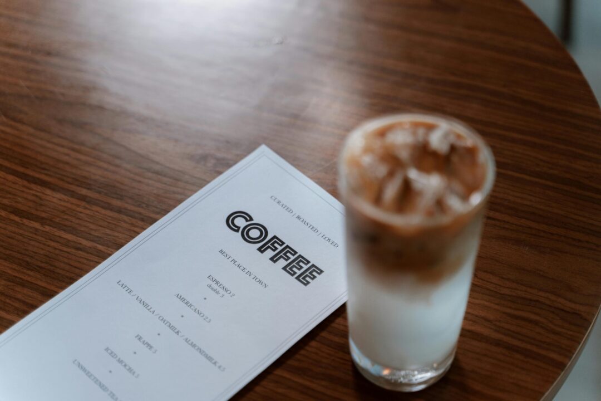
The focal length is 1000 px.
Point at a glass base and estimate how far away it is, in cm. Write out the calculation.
Pixel: (400, 375)
Endpoints: (357, 367), (442, 376)
Size in pixels = √((442 − 357)² + (376 − 367)²) = 85 px
True size ≈ 4.8 cm
Distance = focal length × true size / size in pixels = 1000 × 4.8 / 85 = 56.5 cm
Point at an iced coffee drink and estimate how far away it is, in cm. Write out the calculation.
Pixel: (411, 241)
Endpoints: (399, 390), (420, 116)
Size in pixels = √((420 − 399)² + (390 − 116)²) = 275 px
True size ≈ 13.3 cm
Distance = focal length × true size / size in pixels = 1000 × 13.3 / 275 = 48.4 cm
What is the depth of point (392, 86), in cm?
74.7
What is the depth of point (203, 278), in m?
0.628
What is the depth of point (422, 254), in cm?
46.7
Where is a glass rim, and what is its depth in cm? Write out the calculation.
Pixel: (406, 217)
Endpoints: (339, 177), (494, 163)
Size in pixels = √((494 − 339)² + (177 − 163)²) = 156 px
True size ≈ 7.4 cm
Distance = focal length × true size / size in pixels = 1000 × 7.4 / 156 = 47.4 cm
